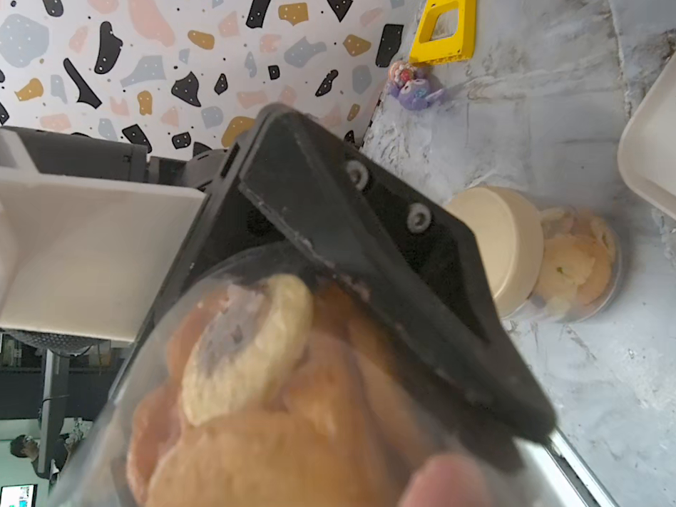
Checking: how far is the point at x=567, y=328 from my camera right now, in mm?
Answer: approx. 385 mm
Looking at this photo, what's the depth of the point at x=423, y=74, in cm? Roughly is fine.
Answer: approx. 57 cm
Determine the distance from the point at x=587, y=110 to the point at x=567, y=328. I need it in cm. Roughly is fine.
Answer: approx. 16 cm
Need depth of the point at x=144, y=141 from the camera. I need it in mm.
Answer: approx. 661 mm
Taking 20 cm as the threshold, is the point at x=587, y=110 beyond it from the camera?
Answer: yes
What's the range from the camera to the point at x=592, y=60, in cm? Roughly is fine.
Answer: approx. 39 cm
